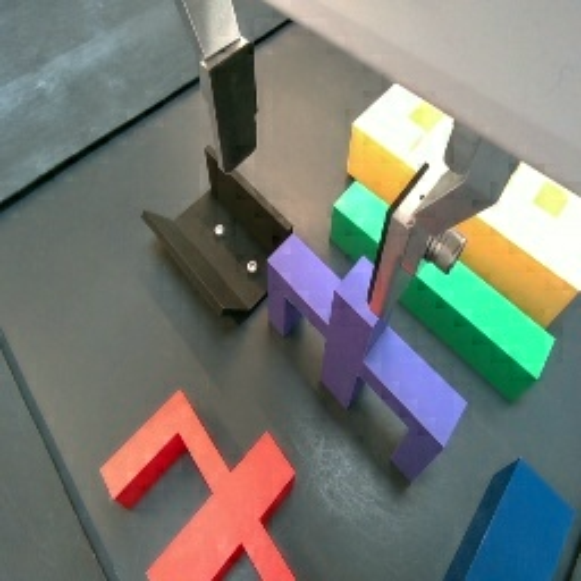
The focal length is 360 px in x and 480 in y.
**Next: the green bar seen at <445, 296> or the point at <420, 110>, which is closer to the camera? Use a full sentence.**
Looking at the green bar seen at <445, 296> and the point at <420, 110>, what sits nearer the lens is the green bar seen at <445, 296>.

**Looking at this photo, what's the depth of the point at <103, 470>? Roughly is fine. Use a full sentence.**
Along the camera's viewing axis, the point at <103, 470> is 24 centimeters out.

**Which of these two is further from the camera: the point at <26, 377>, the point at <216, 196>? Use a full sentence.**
Between the point at <26, 377> and the point at <216, 196>, the one lying at greater depth is the point at <216, 196>.

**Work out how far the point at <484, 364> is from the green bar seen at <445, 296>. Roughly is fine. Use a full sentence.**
Going straight from the point at <484, 364> to the green bar seen at <445, 296> covers 5 centimeters.

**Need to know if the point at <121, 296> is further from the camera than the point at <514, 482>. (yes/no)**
Yes.

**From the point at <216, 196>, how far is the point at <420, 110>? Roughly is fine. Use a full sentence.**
In the real scene, the point at <216, 196> and the point at <420, 110> are separated by 23 centimeters, point to point.

